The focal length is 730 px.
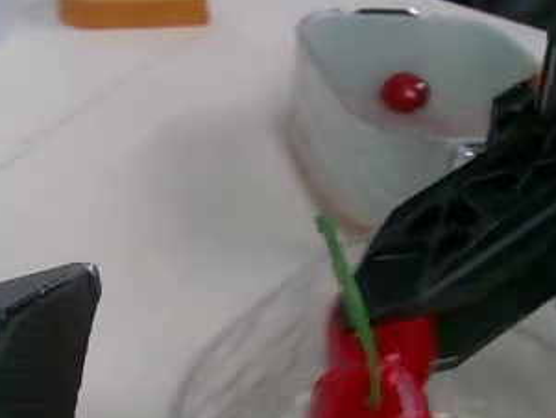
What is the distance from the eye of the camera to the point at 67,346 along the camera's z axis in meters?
0.09

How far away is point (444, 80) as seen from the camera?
1.634 ft

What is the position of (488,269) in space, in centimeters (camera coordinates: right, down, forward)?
(4.7, 1.3, 16.1)

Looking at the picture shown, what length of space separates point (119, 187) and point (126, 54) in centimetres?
16.8

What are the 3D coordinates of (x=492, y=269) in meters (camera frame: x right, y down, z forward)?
(0.048, 0.013, 0.161)

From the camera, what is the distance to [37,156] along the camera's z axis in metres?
0.42

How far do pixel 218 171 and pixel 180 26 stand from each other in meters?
0.20

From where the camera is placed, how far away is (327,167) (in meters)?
0.40

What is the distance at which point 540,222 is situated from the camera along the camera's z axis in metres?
0.17

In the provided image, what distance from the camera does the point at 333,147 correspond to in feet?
1.28

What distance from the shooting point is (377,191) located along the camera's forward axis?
0.38 metres

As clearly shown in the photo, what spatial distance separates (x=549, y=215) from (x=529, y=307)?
26 millimetres

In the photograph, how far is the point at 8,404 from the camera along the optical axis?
2.71 inches

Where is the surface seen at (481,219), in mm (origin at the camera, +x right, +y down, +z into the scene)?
(47, 2, 166)

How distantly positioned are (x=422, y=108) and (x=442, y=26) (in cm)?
5.7

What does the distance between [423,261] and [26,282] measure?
0.10m

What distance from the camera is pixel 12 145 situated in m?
0.43
